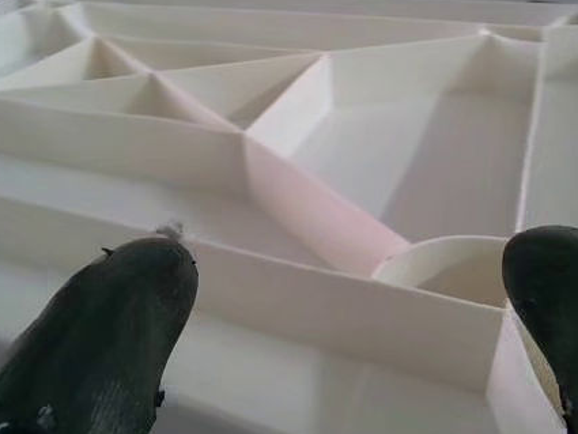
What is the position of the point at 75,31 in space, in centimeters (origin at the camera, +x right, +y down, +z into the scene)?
(-14.6, -12.7, 38.0)

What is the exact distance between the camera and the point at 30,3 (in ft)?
1.417

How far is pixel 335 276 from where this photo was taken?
0.411 feet

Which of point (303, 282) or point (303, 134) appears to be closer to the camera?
point (303, 282)

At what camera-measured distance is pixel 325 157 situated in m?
0.225

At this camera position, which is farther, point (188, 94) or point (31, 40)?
point (31, 40)

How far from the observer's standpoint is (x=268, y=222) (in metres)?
0.197

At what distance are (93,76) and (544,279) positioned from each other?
0.301 m

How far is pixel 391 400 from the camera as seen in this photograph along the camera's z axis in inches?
4.73

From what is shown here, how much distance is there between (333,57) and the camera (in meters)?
0.264

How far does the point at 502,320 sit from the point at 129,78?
22.2 centimetres

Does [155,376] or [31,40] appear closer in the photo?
[155,376]

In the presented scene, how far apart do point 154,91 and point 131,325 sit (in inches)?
8.54

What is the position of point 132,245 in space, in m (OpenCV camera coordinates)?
(-0.027, 0.005, 0.096)

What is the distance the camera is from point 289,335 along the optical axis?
13.6 centimetres

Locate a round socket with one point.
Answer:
[452, 267]

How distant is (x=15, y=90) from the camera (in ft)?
0.859

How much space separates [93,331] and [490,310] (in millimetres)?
74
